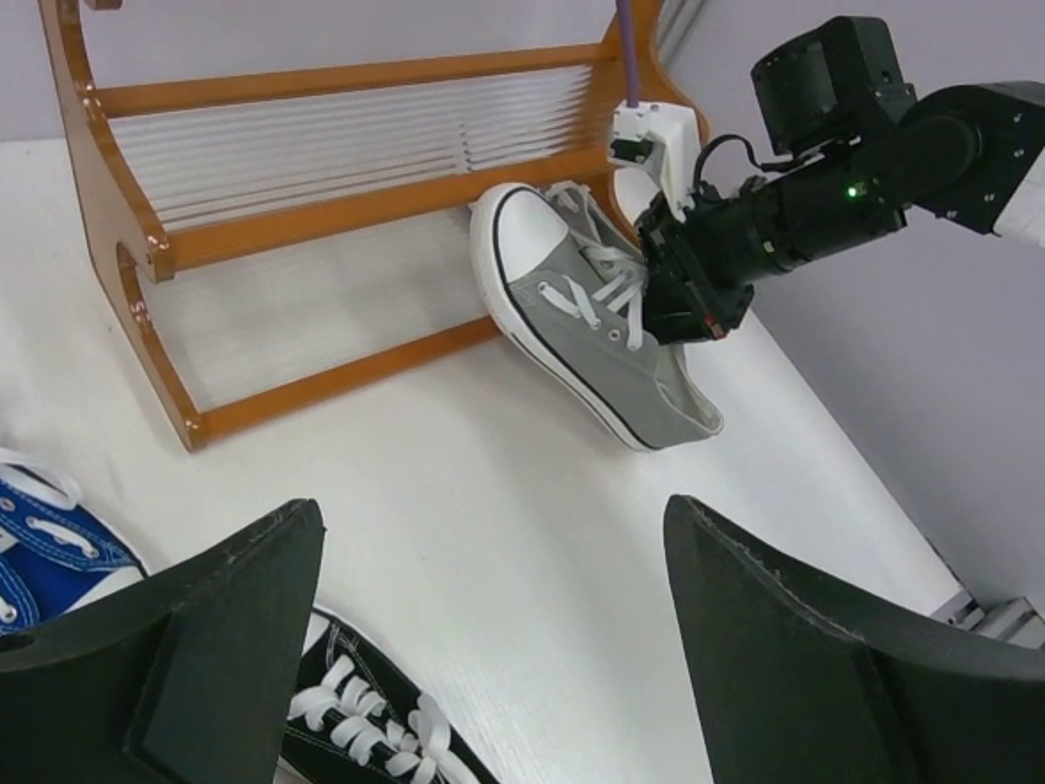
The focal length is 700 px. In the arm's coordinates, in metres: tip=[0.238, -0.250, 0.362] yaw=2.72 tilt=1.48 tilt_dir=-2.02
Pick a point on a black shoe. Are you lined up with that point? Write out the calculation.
Black shoe: at (373, 740)
Going straight down, the gripper lands at: (319, 749)
Gap right in the picture ≈ 0.026 m
Gap up in the picture ≈ 0.002 m
Picture right, in the arm's axes = (cos(yaw), sin(yaw)) = (cos(2.72), sin(2.72)) = (-0.912, 0.409)
Picture up, in the arm's axes = (-sin(yaw), cos(yaw)) = (-0.409, -0.912)
Move = gap right · picture right + gap up · picture up = 0.026 · (-0.912, 0.409) + 0.002 · (-0.409, -0.912) = (-0.025, 0.009) m
Goal = tip + move = (0.238, -0.250) + (-0.025, 0.009) = (0.213, -0.241) m
Length of the move = √((-0.025)² + 0.009²) = 0.027 m
Lined up (within 0.02 m)? 0.027 ≥ 0.02, so no
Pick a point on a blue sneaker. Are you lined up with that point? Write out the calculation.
Blue sneaker: at (6, 545)
Going straight down, the gripper lands at: (319, 749)
Gap right in the picture ≈ -0.187 m
Gap up in the picture ≈ 0.090 m
Picture right, in the arm's axes = (cos(yaw), sin(yaw)) = (cos(2.72), sin(2.72)) = (-0.912, 0.409)
Picture up, in the arm's axes = (-sin(yaw), cos(yaw)) = (-0.409, -0.912)
Move = gap right · picture right + gap up · picture up = -0.187 · (-0.912, 0.409) + 0.090 · (-0.409, -0.912) = (0.134, -0.159) m
Goal = tip + move = (0.238, -0.250) + (0.134, -0.159) = (0.372, -0.409) m
Length of the move = √(0.134² + (-0.159)²) = 0.208 m
Lined up (within 0.02 m)? 0.208 ≥ 0.02, so no
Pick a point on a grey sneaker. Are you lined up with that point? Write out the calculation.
Grey sneaker: at (561, 279)
Going straight down, the gripper lands at: (319, 749)
Gap right in the picture ≈ 0.117 m
Gap up in the picture ≈ 0.307 m
Picture right, in the arm's axes = (cos(yaw), sin(yaw)) = (cos(2.72), sin(2.72)) = (-0.912, 0.409)
Picture up, in the arm's axes = (-sin(yaw), cos(yaw)) = (-0.409, -0.912)
Move = gap right · picture right + gap up · picture up = 0.117 · (-0.912, 0.409) + 0.307 · (-0.409, -0.912) = (-0.232, -0.232) m
Goal = tip + move = (0.238, -0.250) + (-0.232, -0.232) = (0.006, -0.482) m
Length of the move = √((-0.232)² + (-0.232)²) = 0.328 m
Lined up (within 0.02 m)? 0.328 ≥ 0.02, so no
